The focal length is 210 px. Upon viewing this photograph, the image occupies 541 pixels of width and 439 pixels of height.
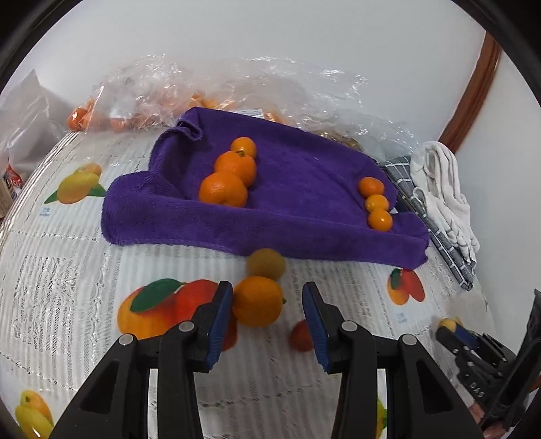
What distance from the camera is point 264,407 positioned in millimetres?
98

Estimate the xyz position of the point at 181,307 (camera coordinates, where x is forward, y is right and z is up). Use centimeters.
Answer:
(12.5, -5.8, -4.9)

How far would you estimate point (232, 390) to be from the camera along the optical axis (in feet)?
0.330

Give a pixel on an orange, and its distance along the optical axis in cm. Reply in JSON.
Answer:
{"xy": [258, 301], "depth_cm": 11.8}

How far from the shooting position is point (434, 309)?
199mm

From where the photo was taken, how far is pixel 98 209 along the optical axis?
144mm

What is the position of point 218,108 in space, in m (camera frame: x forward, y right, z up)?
(0.269, -0.074, 0.192)

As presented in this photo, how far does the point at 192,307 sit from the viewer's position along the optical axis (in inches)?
5.03

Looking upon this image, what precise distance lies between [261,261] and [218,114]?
23.3 centimetres

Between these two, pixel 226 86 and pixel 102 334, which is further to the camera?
pixel 226 86

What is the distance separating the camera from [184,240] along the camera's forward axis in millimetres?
150

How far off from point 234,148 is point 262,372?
222 mm

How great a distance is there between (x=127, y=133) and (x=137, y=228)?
19.6cm

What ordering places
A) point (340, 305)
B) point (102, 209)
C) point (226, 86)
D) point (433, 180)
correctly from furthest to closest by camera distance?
1. point (433, 180)
2. point (226, 86)
3. point (340, 305)
4. point (102, 209)

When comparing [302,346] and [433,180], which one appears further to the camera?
[433,180]

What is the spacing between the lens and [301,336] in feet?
0.404

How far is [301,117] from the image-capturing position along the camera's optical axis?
1.035 ft

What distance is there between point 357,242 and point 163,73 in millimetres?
346
